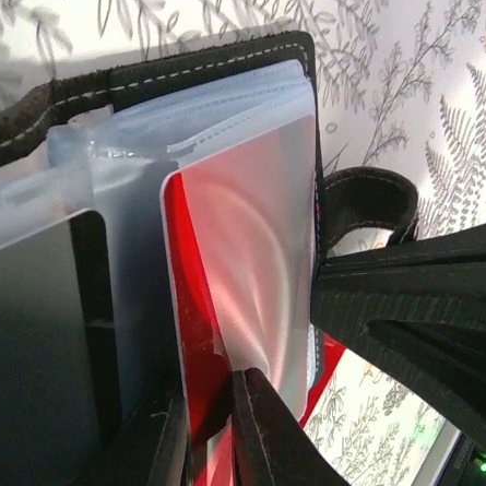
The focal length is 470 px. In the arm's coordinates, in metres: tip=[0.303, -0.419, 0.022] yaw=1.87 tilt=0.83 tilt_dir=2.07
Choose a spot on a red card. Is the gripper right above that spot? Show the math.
Red card: pixel (251, 246)
Spot straight below the gripper: (212, 393)
Error right in the picture ≈ 0.013 m
Error up in the picture ≈ 0.027 m
Picture right, in the arm's axes = (cos(yaw), sin(yaw)) = (cos(1.87), sin(1.87)) = (-0.295, 0.956)
Picture up, in the arm's axes = (-sin(yaw), cos(yaw)) = (-0.956, -0.295)
Move = error right * picture right + error up * picture up = 0.013 * (-0.295, 0.956) + 0.027 * (-0.956, -0.295) = (-0.030, 0.004) m
New position = tip + move = (0.303, -0.419) + (-0.030, 0.004) = (0.273, -0.415) m
Distance to move = sqrt((-0.030)^2 + 0.004^2) = 0.030 m
Lined up (within 0.02 m)? 0.030 >= 0.02, so no
